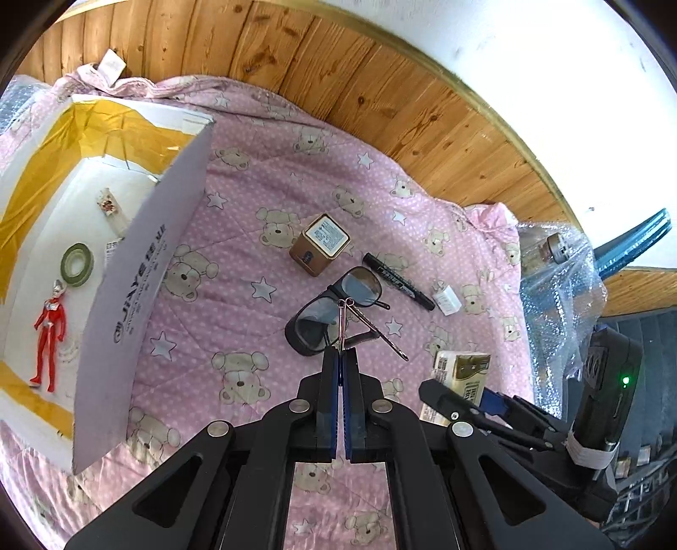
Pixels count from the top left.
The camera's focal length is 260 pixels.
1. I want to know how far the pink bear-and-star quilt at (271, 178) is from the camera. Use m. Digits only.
0.317
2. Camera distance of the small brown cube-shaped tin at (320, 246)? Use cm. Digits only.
27.5
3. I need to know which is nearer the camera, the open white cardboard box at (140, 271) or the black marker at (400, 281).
open white cardboard box
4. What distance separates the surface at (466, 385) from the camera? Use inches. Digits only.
6.6
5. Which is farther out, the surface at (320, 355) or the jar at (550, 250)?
jar at (550, 250)
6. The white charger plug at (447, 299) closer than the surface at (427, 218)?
yep
